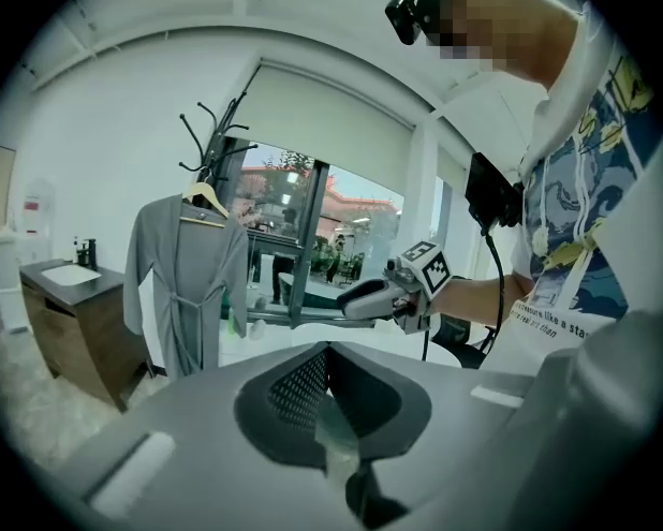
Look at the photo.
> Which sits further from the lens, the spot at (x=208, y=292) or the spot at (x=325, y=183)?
spot at (x=325, y=183)
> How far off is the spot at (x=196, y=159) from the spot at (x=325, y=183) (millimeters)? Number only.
863
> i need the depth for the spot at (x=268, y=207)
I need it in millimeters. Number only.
1118
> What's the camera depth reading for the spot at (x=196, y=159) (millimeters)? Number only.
551
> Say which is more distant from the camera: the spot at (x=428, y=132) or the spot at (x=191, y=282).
spot at (x=428, y=132)
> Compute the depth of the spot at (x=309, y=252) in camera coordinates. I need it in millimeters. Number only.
1198
